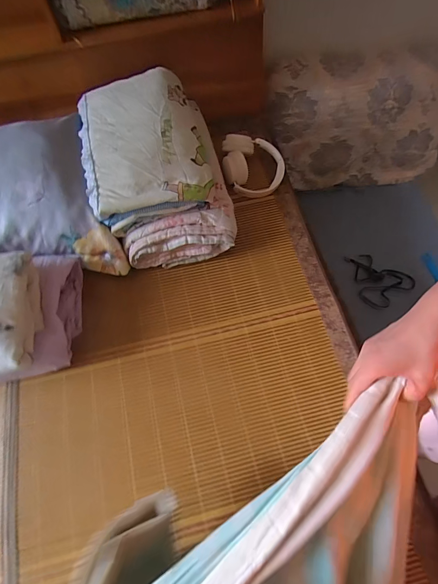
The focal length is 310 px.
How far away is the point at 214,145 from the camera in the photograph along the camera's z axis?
2.802 feet

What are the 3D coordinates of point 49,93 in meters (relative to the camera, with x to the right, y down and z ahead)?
(-0.432, -0.505, 0.793)

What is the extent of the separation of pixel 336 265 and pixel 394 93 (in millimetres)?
586

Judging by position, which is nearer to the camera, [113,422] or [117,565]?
[117,565]

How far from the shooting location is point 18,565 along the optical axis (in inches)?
21.70

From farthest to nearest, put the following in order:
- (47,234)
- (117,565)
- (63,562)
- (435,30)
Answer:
(435,30) > (47,234) > (63,562) > (117,565)

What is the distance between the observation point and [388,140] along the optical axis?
3.714 ft

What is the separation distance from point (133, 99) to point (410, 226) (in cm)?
105.2

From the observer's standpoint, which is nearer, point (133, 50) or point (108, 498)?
point (108, 498)

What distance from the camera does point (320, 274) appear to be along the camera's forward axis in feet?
2.519

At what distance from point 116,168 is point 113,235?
0.147 m

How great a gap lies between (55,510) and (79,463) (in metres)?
0.084

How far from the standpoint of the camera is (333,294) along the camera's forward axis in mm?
738

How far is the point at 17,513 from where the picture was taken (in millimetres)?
579

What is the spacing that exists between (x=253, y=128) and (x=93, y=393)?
2.904 feet

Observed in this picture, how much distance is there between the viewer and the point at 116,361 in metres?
0.681

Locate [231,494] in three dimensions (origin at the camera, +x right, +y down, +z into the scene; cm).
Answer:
(2.4, 38.2, 58.8)

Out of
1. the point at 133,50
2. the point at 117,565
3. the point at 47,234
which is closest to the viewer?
the point at 117,565

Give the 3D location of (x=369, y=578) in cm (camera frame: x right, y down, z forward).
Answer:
(20.2, 38.3, 41.8)

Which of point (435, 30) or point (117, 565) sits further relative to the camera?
point (435, 30)

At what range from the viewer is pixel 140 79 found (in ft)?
2.470

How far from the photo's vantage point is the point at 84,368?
67.4cm

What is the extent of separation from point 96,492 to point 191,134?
2.575ft
